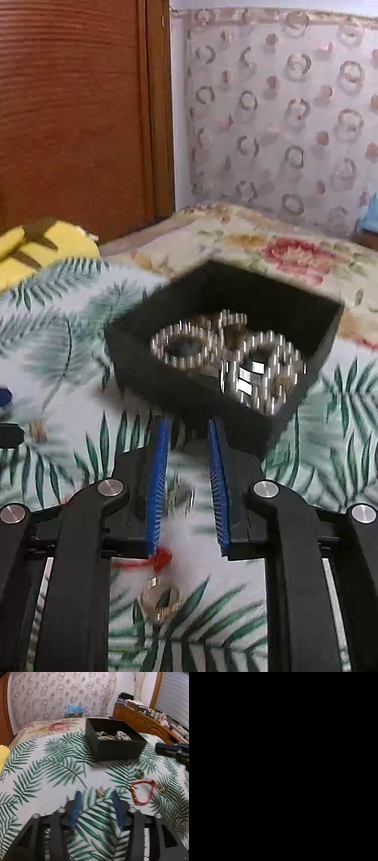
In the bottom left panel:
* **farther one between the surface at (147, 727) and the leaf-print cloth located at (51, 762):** The surface at (147, 727).
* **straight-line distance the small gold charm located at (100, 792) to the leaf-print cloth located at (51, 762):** 12.4 centimetres.
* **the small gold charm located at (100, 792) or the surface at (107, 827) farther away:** The small gold charm located at (100, 792).
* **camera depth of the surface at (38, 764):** 17.3 centimetres.
